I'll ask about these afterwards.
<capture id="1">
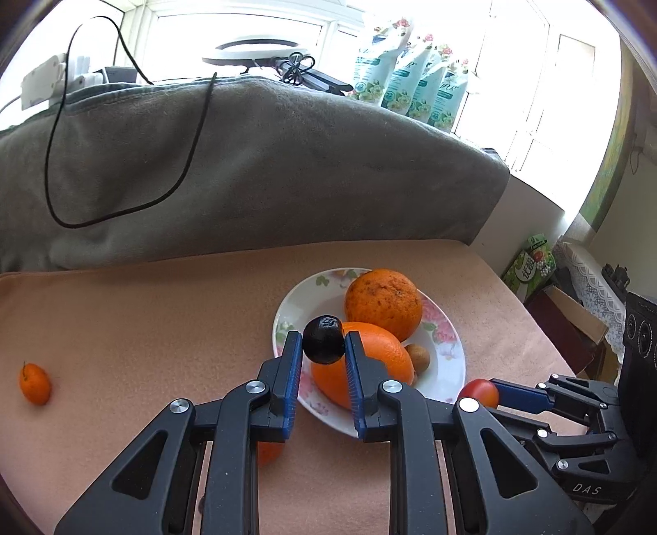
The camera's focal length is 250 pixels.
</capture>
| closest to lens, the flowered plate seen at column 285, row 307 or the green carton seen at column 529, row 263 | flowered plate |
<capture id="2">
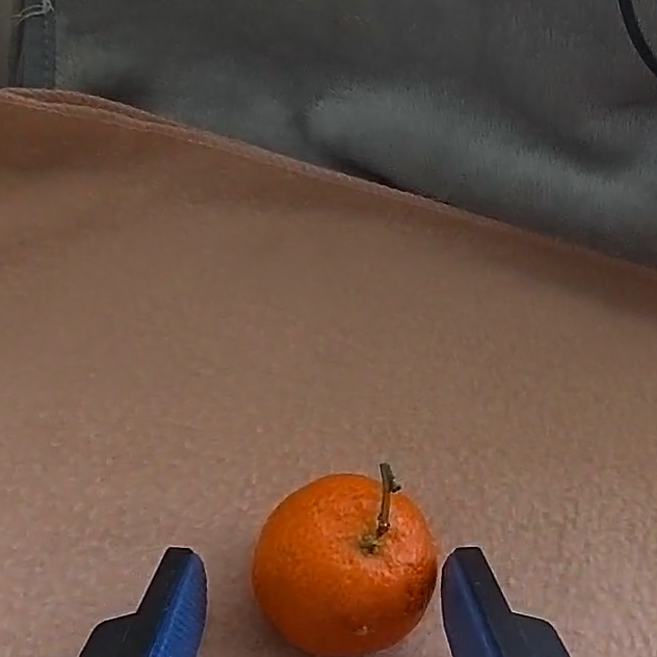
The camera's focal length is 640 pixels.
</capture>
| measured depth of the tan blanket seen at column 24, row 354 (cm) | 15.6 |
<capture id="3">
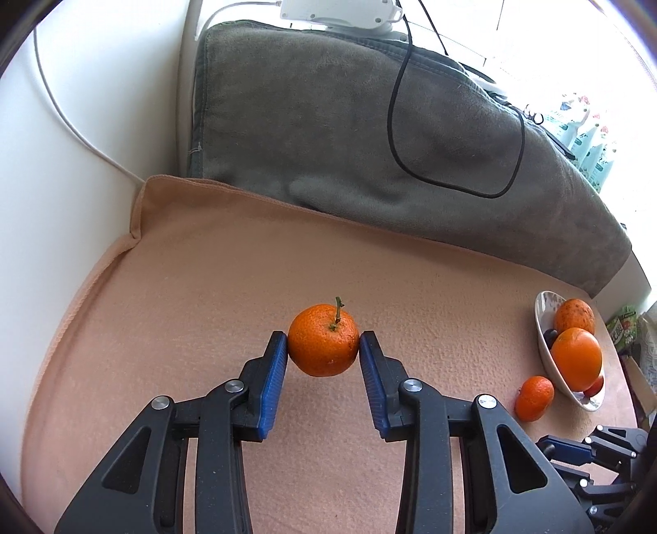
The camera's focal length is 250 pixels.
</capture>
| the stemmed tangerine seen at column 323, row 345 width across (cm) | 3.5 |
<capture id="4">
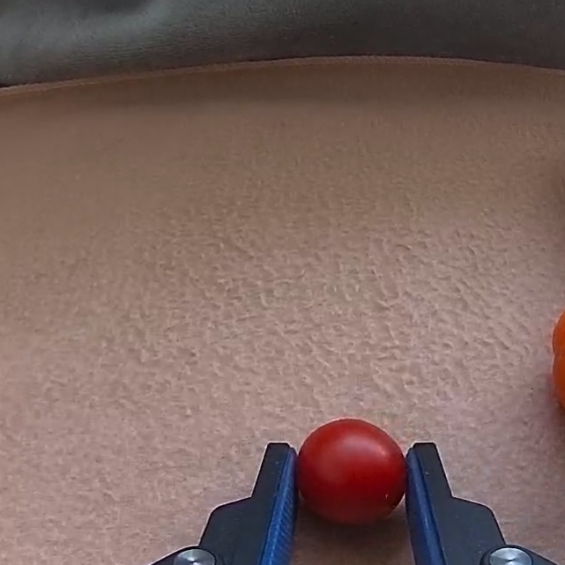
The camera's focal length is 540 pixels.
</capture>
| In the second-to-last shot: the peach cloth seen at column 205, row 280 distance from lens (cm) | 18.0 |
